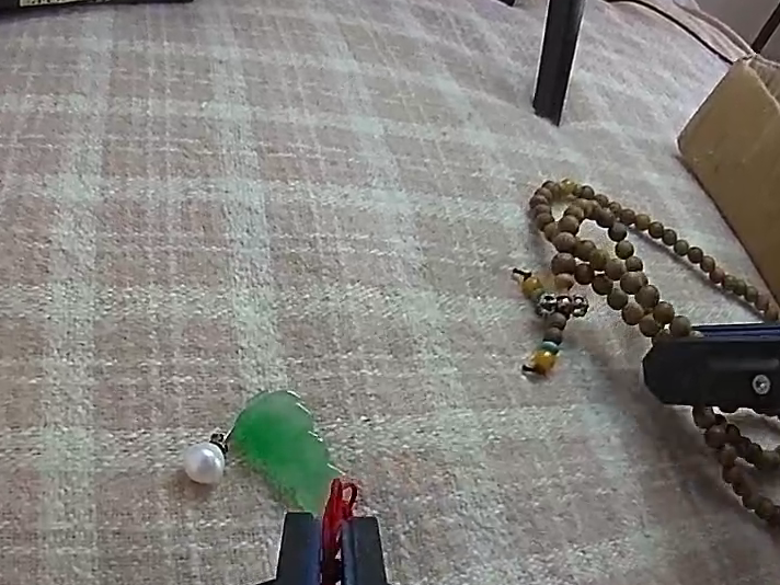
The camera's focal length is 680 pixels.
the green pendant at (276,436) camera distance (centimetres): 15
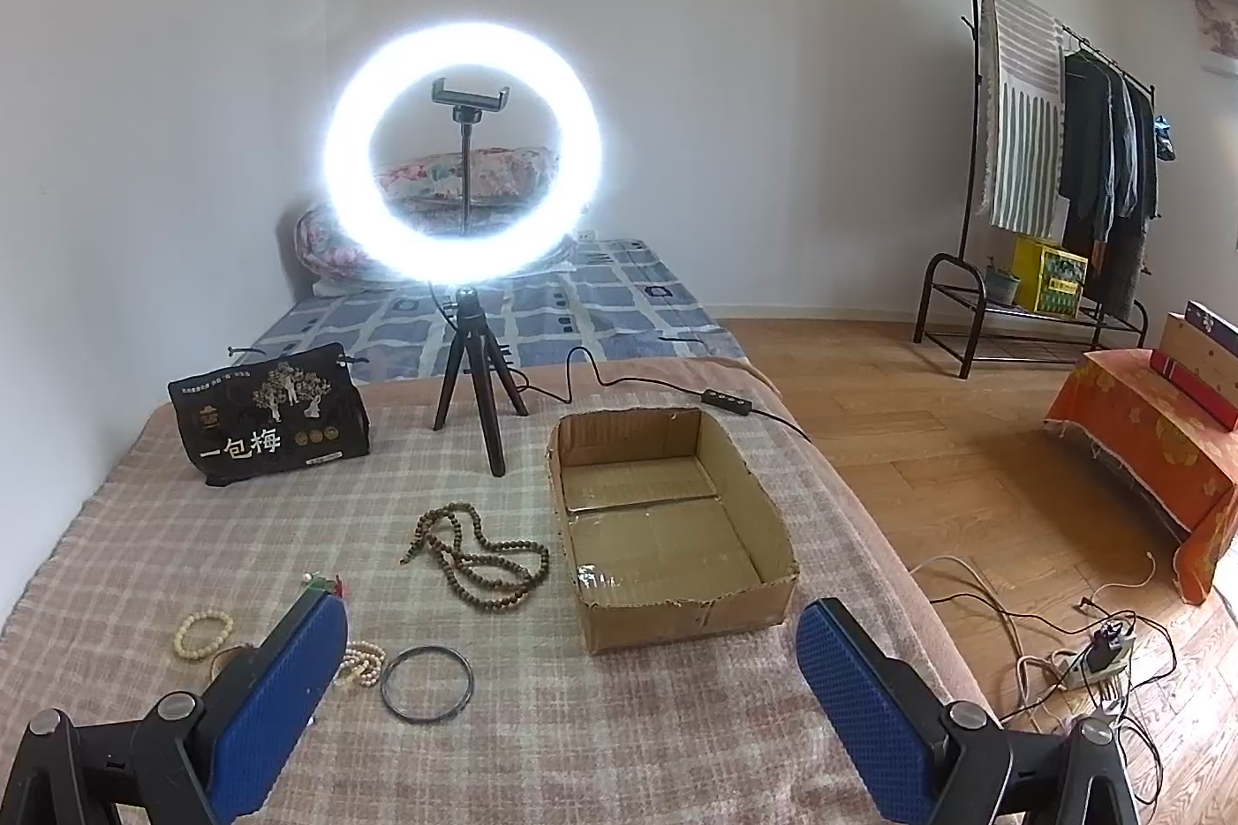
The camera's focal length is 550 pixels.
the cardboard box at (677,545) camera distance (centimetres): 48
